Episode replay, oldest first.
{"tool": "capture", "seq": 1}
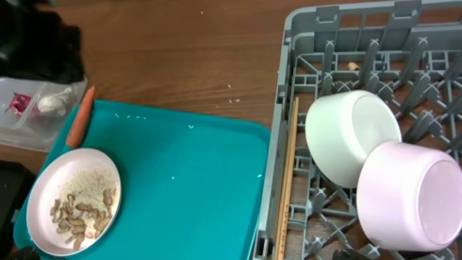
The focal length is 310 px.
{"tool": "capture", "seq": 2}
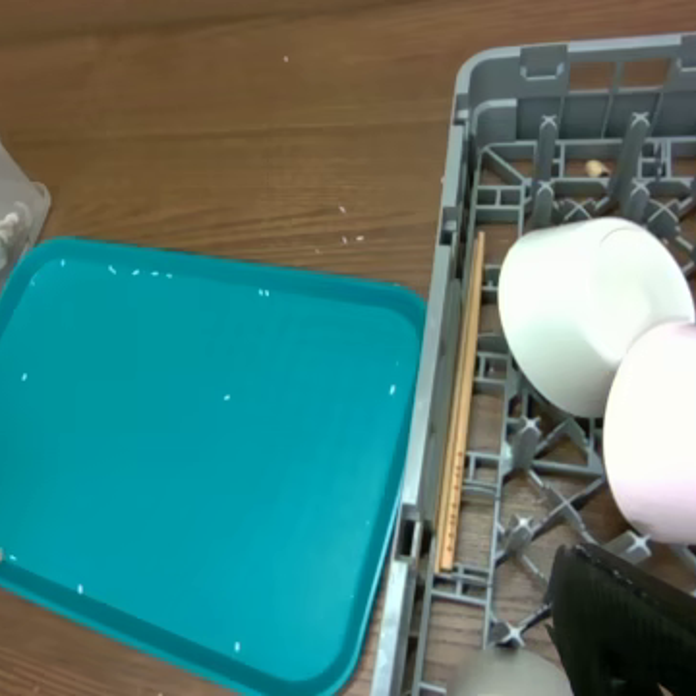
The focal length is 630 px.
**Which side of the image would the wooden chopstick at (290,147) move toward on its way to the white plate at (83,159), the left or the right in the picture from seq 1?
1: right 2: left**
2

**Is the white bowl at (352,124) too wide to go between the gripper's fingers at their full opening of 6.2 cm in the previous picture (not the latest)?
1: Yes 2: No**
1

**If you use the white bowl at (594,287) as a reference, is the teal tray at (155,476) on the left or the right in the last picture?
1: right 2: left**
2

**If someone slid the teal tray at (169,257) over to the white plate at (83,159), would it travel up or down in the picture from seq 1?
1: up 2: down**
1

